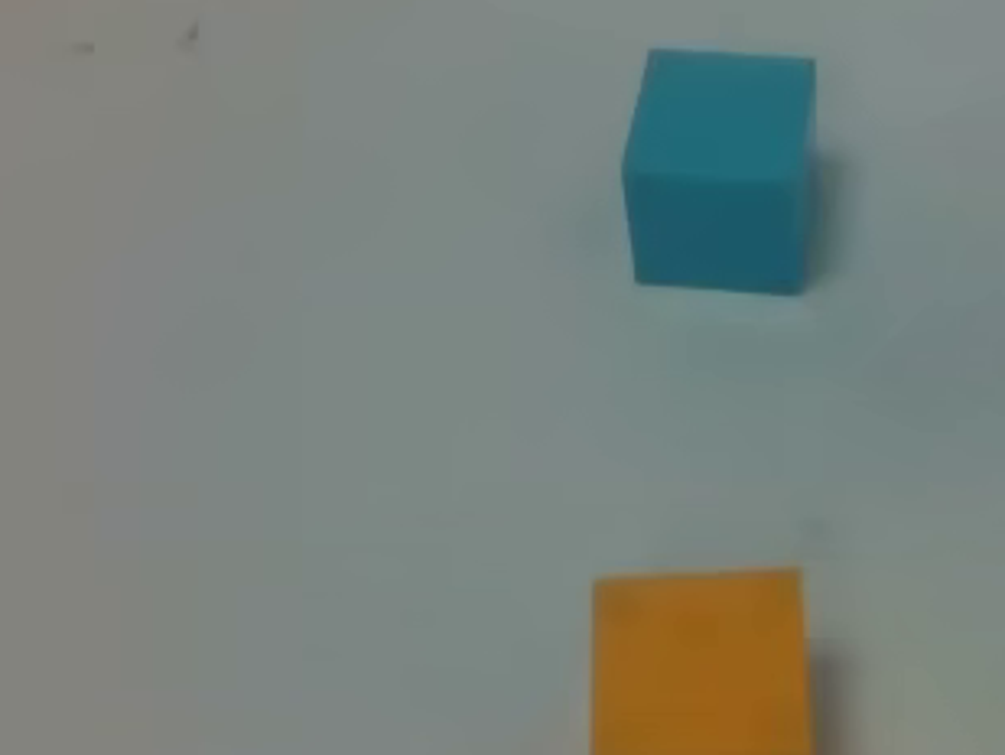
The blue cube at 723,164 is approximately 4.3 centimetres in width.
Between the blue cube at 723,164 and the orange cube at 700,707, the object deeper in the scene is the blue cube.
